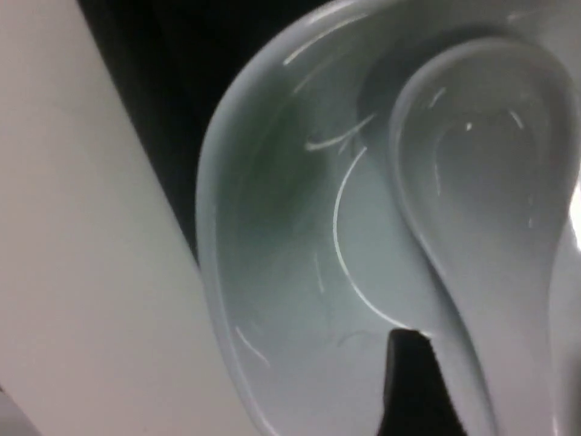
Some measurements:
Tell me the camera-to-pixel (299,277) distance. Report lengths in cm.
approx. 16.2 centimeters
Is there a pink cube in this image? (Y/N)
N
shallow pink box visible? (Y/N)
N
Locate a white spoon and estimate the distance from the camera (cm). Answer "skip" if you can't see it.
(485,182), 14.4 centimeters
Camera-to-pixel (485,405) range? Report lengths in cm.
approx. 17.9 centimeters
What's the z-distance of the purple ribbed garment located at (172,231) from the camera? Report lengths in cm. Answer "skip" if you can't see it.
skip
